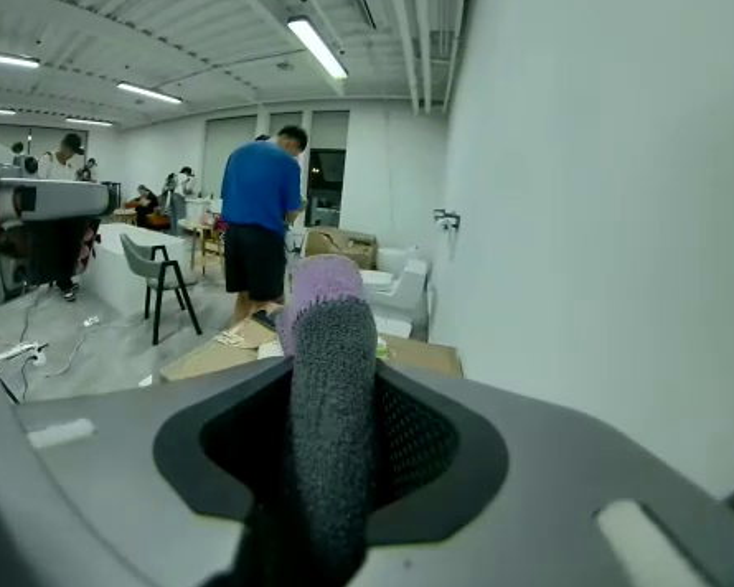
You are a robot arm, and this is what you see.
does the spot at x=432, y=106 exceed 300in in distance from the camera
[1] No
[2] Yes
1
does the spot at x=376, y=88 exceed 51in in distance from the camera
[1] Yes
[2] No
1
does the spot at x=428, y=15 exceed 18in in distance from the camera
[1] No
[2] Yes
2
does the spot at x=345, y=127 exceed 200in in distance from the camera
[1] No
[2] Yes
1
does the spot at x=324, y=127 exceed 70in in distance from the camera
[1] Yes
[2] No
1
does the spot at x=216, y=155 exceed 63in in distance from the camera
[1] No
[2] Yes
2
